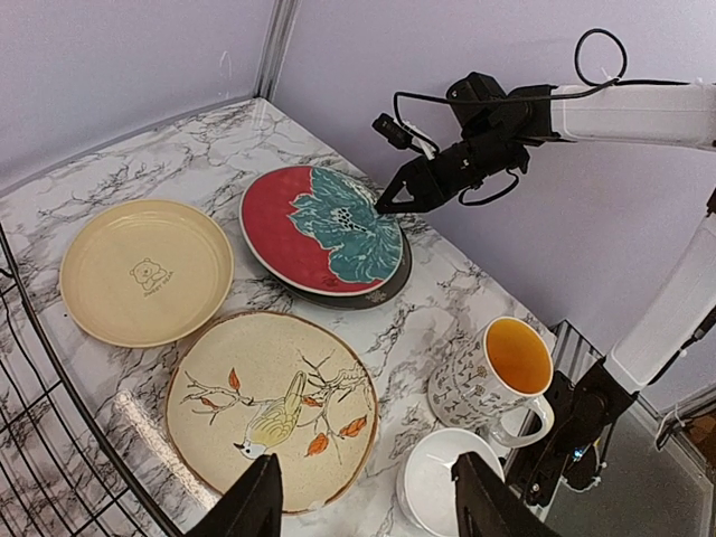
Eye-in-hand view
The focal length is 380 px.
What lateral and vertical jog brings the TCP onto the line toward the dish rack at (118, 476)? Answer in a sentence.
Answer:
Lining the jaws up with the dish rack requires a translation of 0.219 meters left and 0.177 meters down.
Does the red plate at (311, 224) lie closer than 0.8 meters to the tips of the claw? Write 1 for yes and 0 for no.
Answer:
1
How far ahead, along the approach direction, is the dish rack from the gripper fingers? Answer in a sentence.
Answer:
In the pointing direction, the distance still to close between the jaws and the dish rack is 0.095 meters.
